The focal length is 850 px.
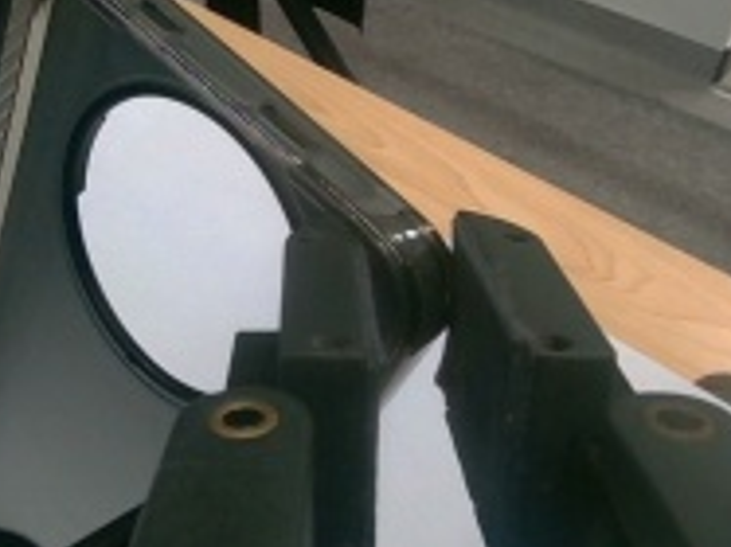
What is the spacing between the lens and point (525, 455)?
7.8 cm

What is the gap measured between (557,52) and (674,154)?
36.3 centimetres

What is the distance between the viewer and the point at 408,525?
1.141 ft

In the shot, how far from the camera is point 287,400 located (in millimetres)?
73

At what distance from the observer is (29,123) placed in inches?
5.36

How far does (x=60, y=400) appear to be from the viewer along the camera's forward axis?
164 mm

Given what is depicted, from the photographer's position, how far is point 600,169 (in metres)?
1.53

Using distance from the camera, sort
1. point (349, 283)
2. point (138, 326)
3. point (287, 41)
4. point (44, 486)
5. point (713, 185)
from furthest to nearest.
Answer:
point (287, 41), point (713, 185), point (138, 326), point (44, 486), point (349, 283)

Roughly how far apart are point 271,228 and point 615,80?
141.5 centimetres

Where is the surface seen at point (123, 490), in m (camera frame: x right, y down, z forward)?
(-0.046, 0.041, 0.162)

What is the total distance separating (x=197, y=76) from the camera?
102 millimetres

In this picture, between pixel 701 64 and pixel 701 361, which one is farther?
pixel 701 64

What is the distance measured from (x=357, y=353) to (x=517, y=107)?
163.1 centimetres

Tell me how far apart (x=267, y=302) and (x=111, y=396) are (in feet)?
0.89

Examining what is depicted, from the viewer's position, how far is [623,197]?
1.48 metres

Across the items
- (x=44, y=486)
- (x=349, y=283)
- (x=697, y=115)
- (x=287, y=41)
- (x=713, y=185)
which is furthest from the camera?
(x=287, y=41)

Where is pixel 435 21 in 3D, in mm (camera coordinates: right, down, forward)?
(153, -554, 1855)

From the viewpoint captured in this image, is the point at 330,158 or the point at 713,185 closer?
the point at 330,158

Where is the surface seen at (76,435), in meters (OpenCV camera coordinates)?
(-0.057, 0.032, 0.165)

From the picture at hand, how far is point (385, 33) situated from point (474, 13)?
21.5cm

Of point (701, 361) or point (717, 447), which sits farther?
point (701, 361)

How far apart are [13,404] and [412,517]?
0.21 meters

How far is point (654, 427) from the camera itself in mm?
70
